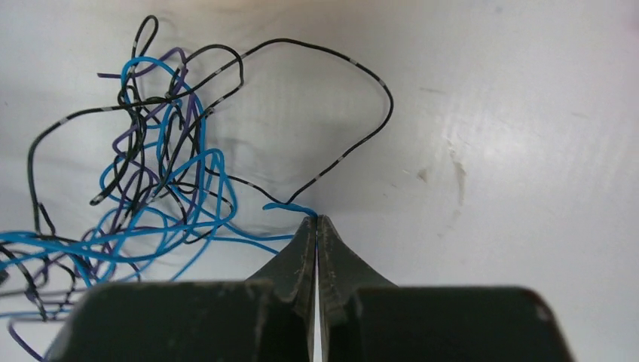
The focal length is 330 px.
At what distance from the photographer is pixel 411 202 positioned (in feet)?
0.514

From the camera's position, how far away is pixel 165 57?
0.159 metres

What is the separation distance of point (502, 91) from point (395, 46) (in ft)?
0.164

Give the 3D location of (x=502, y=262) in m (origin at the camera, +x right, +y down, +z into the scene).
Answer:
(0.088, 0.038, 0.156)

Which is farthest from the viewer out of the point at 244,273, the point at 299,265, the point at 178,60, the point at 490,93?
the point at 244,273

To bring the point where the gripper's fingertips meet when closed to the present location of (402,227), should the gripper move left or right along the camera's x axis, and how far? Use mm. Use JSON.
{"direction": "right", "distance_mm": 42}

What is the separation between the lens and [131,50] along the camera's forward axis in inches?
6.39

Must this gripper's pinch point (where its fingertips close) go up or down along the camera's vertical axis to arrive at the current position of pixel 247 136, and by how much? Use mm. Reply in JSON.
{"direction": "up", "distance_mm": 41}

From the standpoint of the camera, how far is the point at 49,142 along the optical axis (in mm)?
184

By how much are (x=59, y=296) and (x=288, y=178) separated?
179 millimetres

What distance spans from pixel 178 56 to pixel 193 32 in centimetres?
1.4

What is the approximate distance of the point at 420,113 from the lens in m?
0.146

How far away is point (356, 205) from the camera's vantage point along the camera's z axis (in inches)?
6.36

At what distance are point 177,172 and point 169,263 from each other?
0.059m

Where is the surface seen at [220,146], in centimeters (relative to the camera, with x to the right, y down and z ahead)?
(-5.1, -1.9, 16.7)

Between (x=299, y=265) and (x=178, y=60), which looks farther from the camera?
(x=178, y=60)

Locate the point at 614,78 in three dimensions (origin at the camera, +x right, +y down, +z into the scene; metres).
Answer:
(0.118, -0.043, 0.130)

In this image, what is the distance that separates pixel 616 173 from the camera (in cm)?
13.8

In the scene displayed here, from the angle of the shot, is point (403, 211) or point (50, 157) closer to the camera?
point (403, 211)

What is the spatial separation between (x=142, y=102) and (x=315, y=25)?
0.294 ft

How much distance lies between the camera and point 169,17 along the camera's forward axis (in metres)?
0.155

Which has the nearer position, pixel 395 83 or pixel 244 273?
pixel 395 83

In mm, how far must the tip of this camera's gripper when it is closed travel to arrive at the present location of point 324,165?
29

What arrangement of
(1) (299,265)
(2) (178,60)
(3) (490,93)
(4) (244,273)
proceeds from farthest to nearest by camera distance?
(4) (244,273) → (2) (178,60) → (3) (490,93) → (1) (299,265)

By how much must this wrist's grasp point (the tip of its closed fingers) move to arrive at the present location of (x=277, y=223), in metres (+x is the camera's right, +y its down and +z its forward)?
(-0.021, 0.003, 0.022)

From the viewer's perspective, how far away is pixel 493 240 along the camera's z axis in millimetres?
154

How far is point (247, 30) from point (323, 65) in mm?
39
